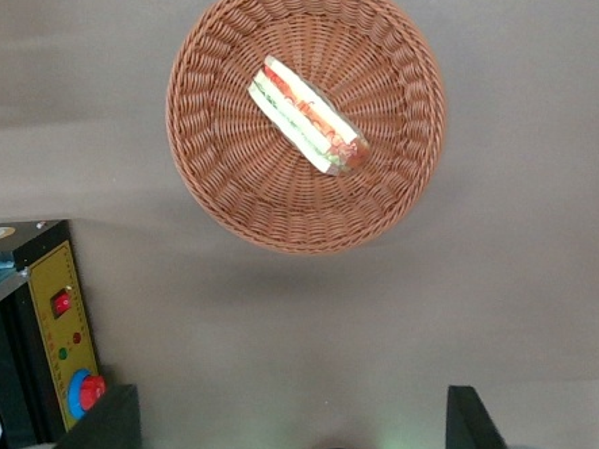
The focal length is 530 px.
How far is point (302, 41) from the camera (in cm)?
56.8
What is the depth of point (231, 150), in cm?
60.4
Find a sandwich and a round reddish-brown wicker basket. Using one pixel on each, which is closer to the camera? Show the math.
Sandwich: at (308, 118), depth ≈ 50.7 cm
Round reddish-brown wicker basket: at (225, 138), depth ≈ 60.0 cm
Comparison: 50.7 < 60.0
Closer to the camera: sandwich
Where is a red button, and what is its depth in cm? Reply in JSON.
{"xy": [62, 302], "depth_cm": 61.0}
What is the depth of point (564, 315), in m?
0.681
